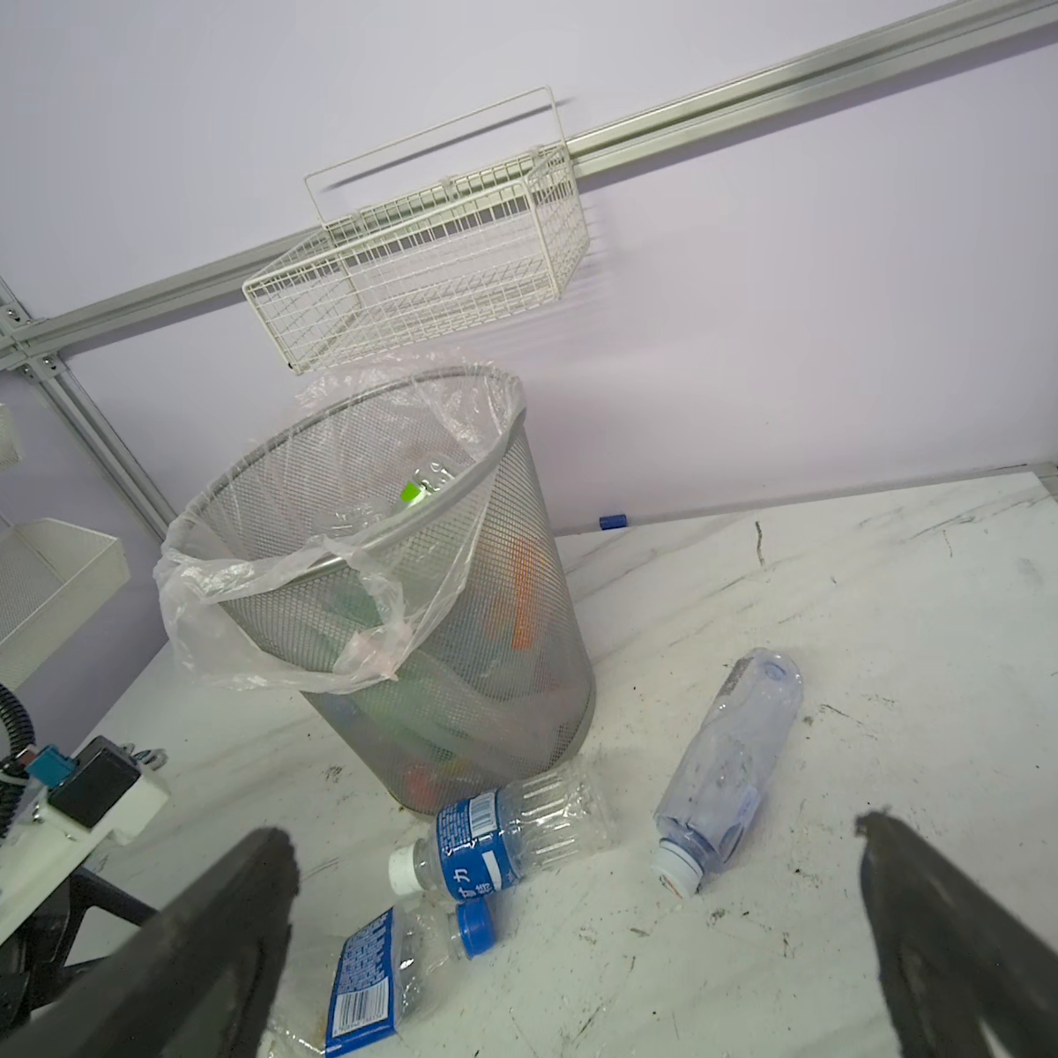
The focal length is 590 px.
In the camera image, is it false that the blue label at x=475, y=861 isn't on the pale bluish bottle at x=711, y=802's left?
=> yes
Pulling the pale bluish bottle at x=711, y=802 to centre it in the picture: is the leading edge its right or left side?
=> left
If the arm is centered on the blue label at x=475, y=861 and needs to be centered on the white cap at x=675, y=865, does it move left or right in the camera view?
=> right
